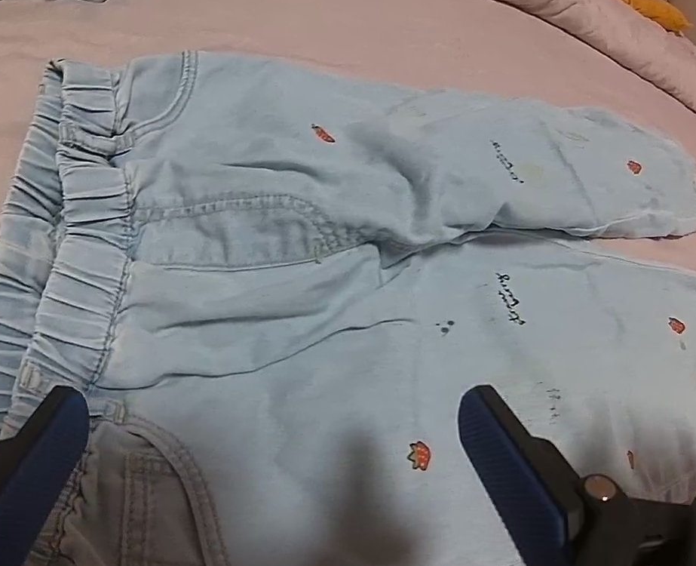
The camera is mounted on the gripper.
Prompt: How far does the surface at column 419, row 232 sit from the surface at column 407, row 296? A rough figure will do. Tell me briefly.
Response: It's about 31 mm.

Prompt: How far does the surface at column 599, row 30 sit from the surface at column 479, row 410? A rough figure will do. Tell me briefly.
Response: It's about 715 mm.

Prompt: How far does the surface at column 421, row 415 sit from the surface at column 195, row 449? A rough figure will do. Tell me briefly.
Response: It's about 94 mm.

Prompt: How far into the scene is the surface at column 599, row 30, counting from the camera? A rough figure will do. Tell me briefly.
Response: I'd estimate 562 mm.

